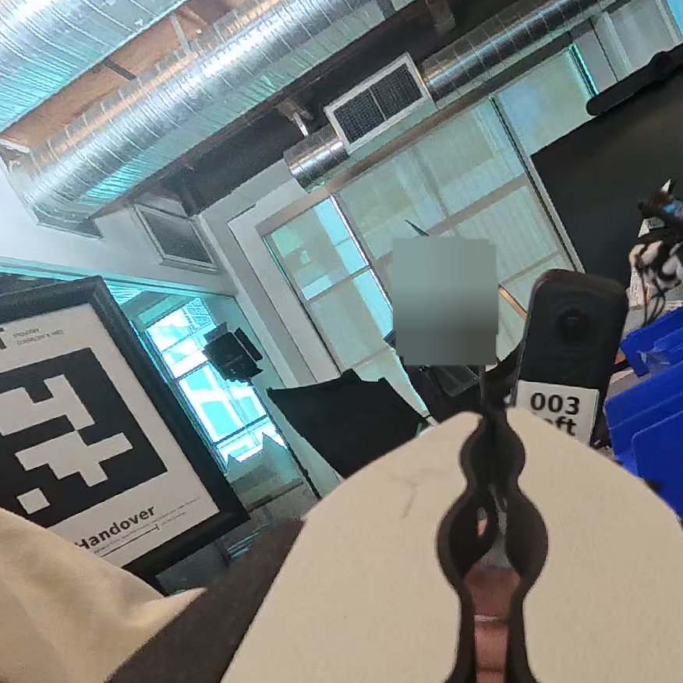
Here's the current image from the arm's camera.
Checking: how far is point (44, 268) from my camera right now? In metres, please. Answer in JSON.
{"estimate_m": 3.890}
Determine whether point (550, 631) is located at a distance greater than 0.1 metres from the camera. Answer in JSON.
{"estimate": false}
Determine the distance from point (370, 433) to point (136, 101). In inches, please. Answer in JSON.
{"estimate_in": 114.1}
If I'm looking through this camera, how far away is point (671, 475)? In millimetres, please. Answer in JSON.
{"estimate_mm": 334}
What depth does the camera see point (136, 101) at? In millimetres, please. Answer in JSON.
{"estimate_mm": 3849}
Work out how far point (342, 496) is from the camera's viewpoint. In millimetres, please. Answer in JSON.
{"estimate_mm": 99}
